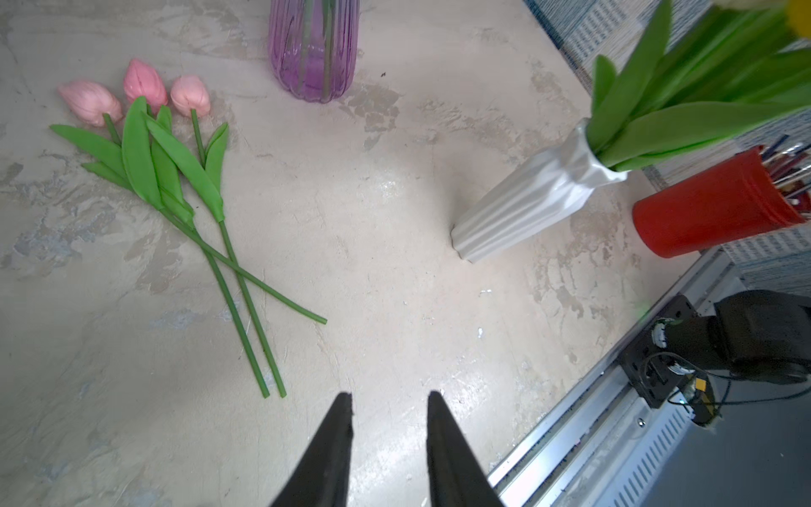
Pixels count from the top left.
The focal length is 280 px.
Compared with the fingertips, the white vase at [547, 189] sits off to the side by 12.7 centimeters right.
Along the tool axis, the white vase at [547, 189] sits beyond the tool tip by 16.5 centimeters.
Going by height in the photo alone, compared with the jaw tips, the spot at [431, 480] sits lower.
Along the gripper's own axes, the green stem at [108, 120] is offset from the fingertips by 27.1 centimeters left, 6.6 centimeters up and 23.0 centimeters forward.
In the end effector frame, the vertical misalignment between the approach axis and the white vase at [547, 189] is 2.2 centimeters up.
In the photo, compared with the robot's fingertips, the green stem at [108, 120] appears higher.
